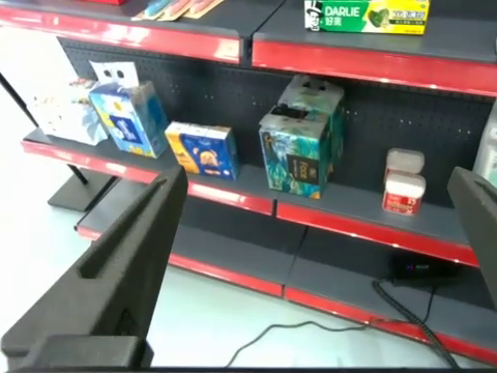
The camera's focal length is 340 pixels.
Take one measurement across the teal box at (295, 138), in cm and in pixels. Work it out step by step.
Actual size ~ 19.6 cm
Edges: (295, 109), (295, 193)
Apparent size = 193 - 109 = 84 px
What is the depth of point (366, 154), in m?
0.898
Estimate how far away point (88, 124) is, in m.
0.920
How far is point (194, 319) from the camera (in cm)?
116.1
